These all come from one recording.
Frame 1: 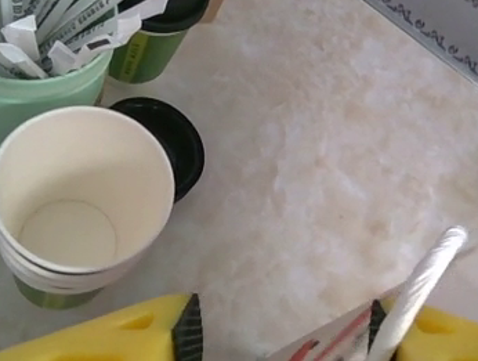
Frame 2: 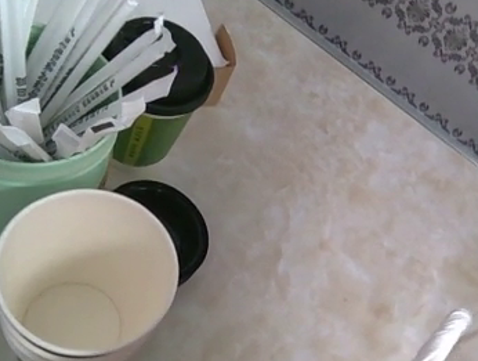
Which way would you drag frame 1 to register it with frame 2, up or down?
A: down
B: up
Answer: A: down
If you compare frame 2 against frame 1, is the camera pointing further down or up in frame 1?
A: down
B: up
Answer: A: down
